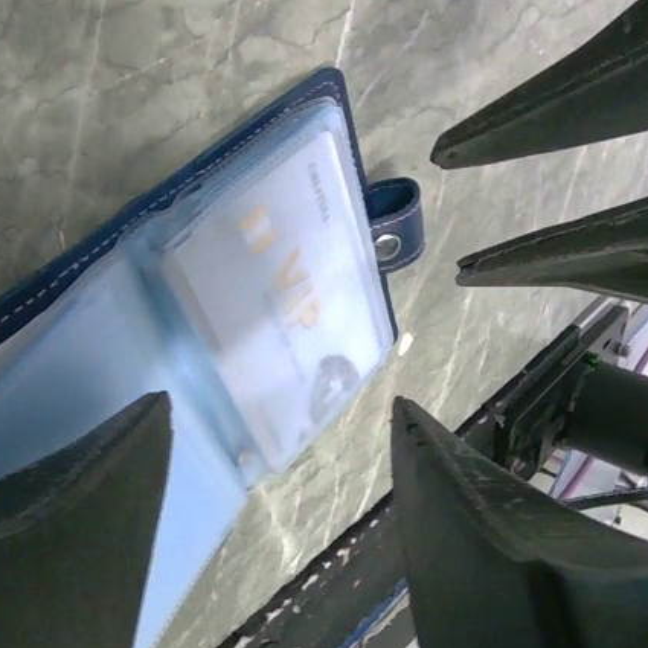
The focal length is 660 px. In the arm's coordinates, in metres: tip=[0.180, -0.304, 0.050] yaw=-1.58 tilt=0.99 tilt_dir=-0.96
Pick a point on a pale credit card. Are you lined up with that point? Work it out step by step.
Pale credit card: pixel (269, 264)
Going straight down, the gripper lands at: (198, 373)
Offset right in the picture ≈ 0.022 m
Offset up in the picture ≈ 0.024 m
Picture right, in the arm's axes = (cos(yaw), sin(yaw)) = (cos(-1.58), sin(-1.58)) = (-0.009, -1.000)
Picture up, in the arm's axes = (-sin(yaw), cos(yaw)) = (1.000, -0.009)
Move = offset right · picture right + offset up · picture up = 0.022 · (-0.009, -1.000) + 0.024 · (1.000, -0.009) = (0.024, -0.022) m
New position = tip + move = (0.180, -0.304) + (0.024, -0.022) = (0.204, -0.326) m
Distance to move = √(0.024² + (-0.022)²) = 0.033 m
Lined up (within 0.02 m)? 0.033 ≥ 0.02, so no
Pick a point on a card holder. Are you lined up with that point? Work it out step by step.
Card holder: pixel (157, 307)
Going straight down, the gripper lands at: (198, 373)
Offset right in the picture ≈ -0.010 m
Offset up in the picture ≈ 0.020 m
Picture right, in the arm's axes = (cos(yaw), sin(yaw)) = (cos(-1.58), sin(-1.58)) = (-0.009, -1.000)
Picture up, in the arm's axes = (-sin(yaw), cos(yaw)) = (1.000, -0.009)
Move = offset right · picture right + offset up · picture up = -0.010 · (-0.009, -1.000) + 0.020 · (1.000, -0.009) = (0.020, 0.010) m
New position = tip + move = (0.180, -0.304) + (0.020, 0.010) = (0.200, -0.294) m
Distance to move = √(0.020² + 0.010²) = 0.022 m
Lined up (within 0.02 m)? 0.022 ≥ 0.02, so no
